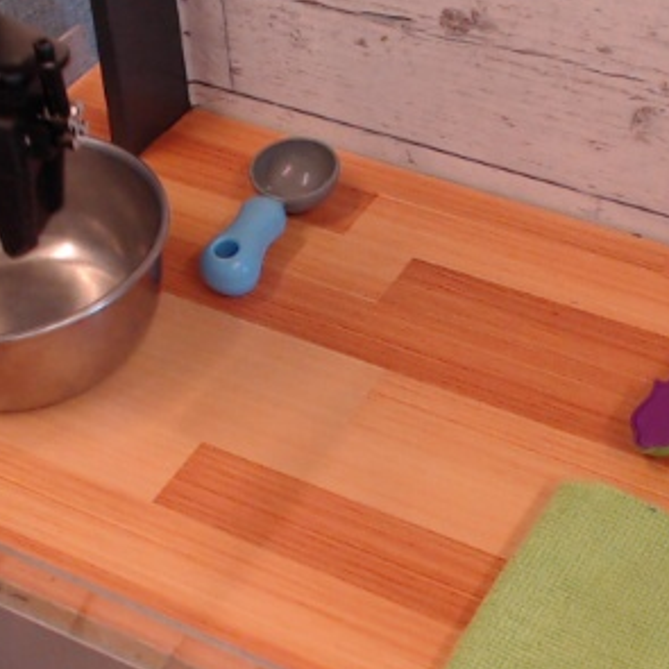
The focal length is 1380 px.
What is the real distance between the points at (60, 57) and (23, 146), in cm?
2.8
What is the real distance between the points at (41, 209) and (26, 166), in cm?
3.5
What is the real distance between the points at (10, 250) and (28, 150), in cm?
3.9
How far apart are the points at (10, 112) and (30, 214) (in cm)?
3.3
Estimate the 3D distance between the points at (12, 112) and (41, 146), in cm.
1.4
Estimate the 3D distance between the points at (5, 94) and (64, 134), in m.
0.019
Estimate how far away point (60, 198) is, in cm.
42.3
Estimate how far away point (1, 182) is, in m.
0.391
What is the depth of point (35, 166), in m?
0.392
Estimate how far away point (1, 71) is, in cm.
37.0
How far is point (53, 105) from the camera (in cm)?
38.1
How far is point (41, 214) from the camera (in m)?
0.421
